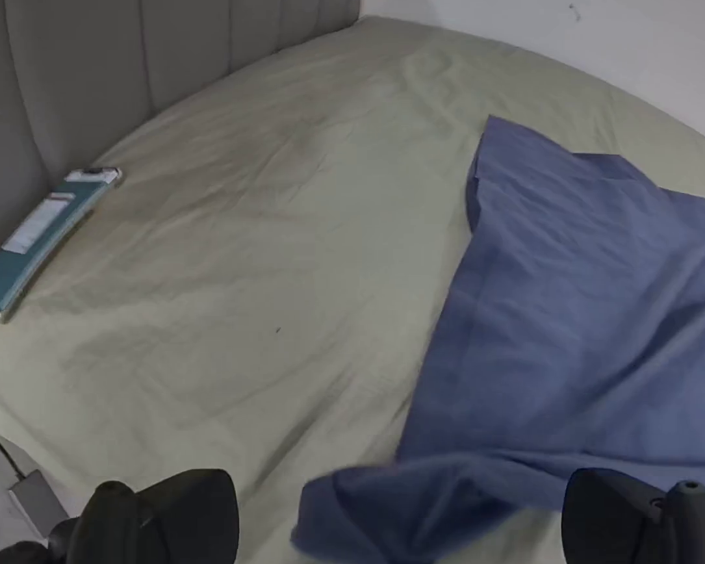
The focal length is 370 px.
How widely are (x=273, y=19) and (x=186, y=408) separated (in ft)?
2.035

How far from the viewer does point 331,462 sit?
158 mm

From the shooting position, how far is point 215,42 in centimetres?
42.9

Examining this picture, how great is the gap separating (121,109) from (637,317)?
0.545m

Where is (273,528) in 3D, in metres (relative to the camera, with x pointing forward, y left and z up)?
(0.137, 0.038, -0.107)

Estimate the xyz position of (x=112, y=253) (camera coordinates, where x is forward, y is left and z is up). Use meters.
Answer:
(0.243, 0.182, 0.025)

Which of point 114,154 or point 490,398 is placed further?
point 114,154

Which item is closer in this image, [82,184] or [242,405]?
[242,405]

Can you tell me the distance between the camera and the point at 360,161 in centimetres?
32.2

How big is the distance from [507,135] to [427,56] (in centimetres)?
32.8

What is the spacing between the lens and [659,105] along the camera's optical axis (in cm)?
75.8

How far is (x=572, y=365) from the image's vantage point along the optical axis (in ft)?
0.638

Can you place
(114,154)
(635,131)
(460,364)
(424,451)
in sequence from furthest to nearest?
(635,131) → (114,154) → (460,364) → (424,451)

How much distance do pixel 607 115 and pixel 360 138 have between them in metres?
0.534

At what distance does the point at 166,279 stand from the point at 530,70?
0.792 meters

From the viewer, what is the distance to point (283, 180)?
0.296m

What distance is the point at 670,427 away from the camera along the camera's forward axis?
0.539ft

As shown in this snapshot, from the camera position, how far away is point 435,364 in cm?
19.5

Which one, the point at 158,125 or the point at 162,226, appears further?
the point at 158,125

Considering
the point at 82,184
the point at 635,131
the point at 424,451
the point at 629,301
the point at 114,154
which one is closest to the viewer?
the point at 424,451

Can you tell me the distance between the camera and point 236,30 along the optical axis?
0.454 metres

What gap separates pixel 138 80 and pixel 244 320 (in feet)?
1.154

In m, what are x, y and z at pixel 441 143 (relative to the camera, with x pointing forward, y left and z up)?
(0.357, -0.088, 0.144)
